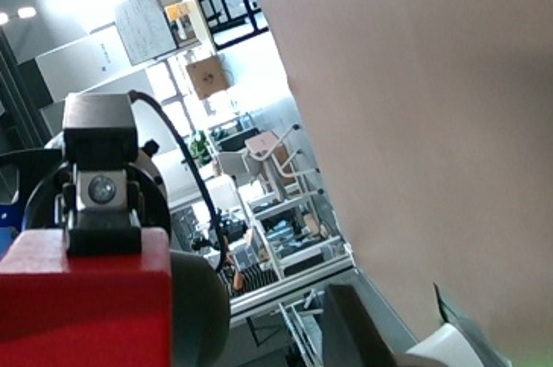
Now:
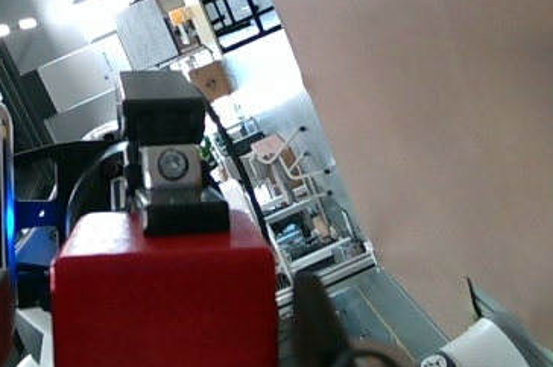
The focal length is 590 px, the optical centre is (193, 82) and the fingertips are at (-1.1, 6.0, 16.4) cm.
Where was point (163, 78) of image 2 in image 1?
[106, 105]
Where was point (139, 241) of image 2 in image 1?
[61, 261]
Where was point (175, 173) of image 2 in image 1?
[104, 197]
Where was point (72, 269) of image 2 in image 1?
out of view
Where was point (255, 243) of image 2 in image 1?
[160, 266]
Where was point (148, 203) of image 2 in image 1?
[72, 227]
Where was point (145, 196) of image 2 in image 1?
[74, 218]
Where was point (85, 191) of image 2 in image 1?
[40, 200]
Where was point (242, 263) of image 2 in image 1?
[148, 284]
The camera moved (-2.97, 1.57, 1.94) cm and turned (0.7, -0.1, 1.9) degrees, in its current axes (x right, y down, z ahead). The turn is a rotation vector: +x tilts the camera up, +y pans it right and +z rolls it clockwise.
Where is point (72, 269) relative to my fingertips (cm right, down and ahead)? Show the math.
In image 1: out of view, so can't triangulate
Depth by eye ≈ 15.9 cm
Right of the camera = (x - centre x) · depth / focal length = (72 - 193) · 15.9 / 590 = -3.3 cm
Down from the camera = (y - centre y) · depth / focal length = (269 - 82) · 15.9 / 590 = 5.0 cm
From the fingertips = (right, down, depth) - fingertips = (-3.3, 5.0, 15.9) - (-1.1, 6.0, 16.4) = (-2.2, -1.0, -0.5) cm
Between the fingers? maybe
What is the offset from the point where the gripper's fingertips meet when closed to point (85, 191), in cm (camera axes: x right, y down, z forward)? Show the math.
In image 1: (40, 200)
Lens distortion: small
With the camera's turn undone = (40, 200) rotated by (-0.7, 0.1, -1.9) degrees = (45, 212)
Disparity in x = 45 - 85 = -40 px
Pixels from centre = 45 - 193 = -148 px
Depth = (focal length · move right - pixels from centre · move ahead) / disparity = (590 · (-2.97) - (-148) · 1.94) / (-40) = (-1752.3 - (-287.12)) / (-40) = -1465.18 / (-40) = 36.6 cm
Right of the camera = (x - centre x) · depth / focal length = (85 - 193) · 36.6 / 590 = -6.7 cm
Down from the camera = (y - centre y) · depth / focal length = (191 - 82) · 36.6 / 590 = 6.8 cm
From the fingertips = (right, down, depth) - fingertips = (-6.7, 6.8, 36.6) - (-1.1, 6.0, 16.4) = (-5.6, 0.8, 20.2) cm
Between the fingers? no
